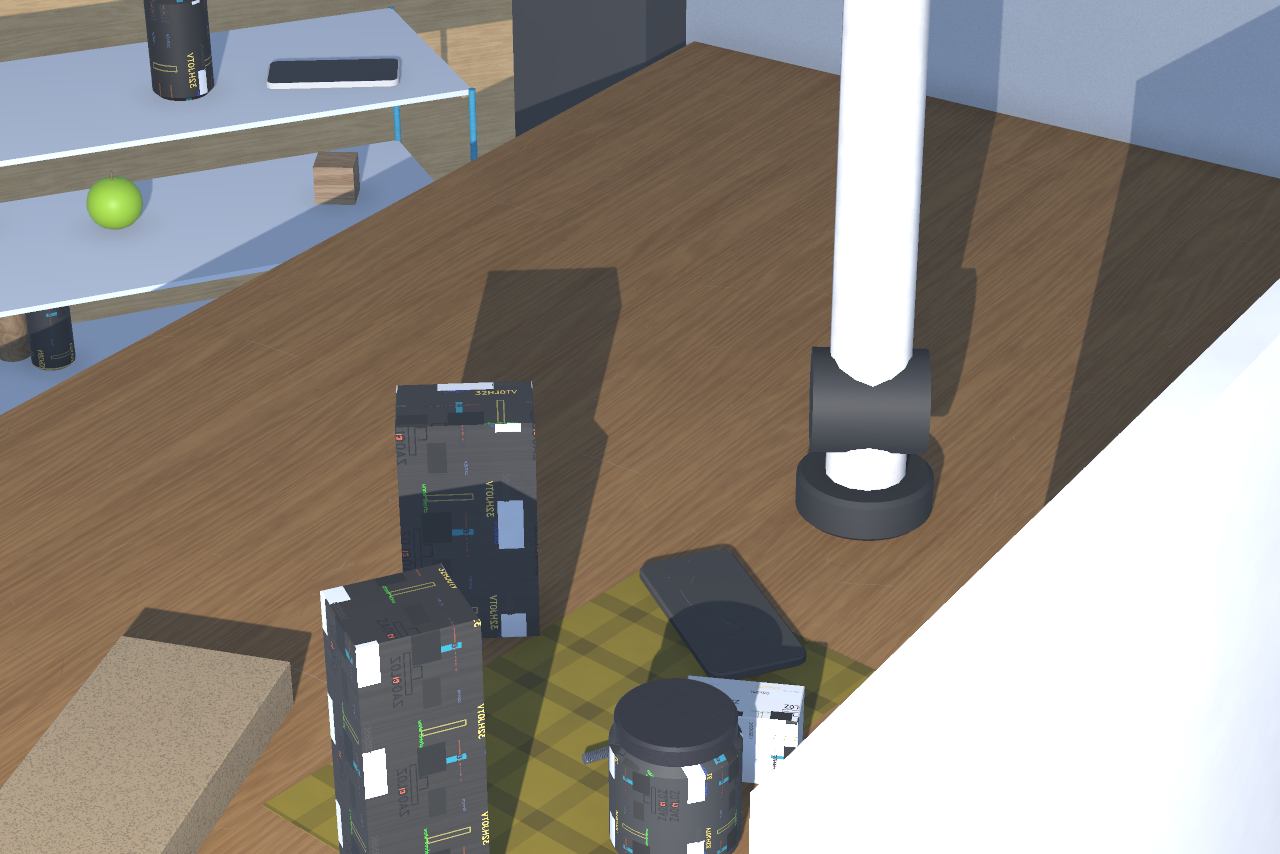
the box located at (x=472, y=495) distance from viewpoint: 1.77 meters
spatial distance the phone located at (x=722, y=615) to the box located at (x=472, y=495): 0.22 meters
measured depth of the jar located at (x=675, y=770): 1.55 meters
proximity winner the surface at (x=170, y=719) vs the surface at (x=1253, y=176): the surface at (x=170, y=719)
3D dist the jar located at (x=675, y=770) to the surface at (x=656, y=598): 0.33 meters
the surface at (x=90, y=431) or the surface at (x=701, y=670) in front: the surface at (x=701, y=670)
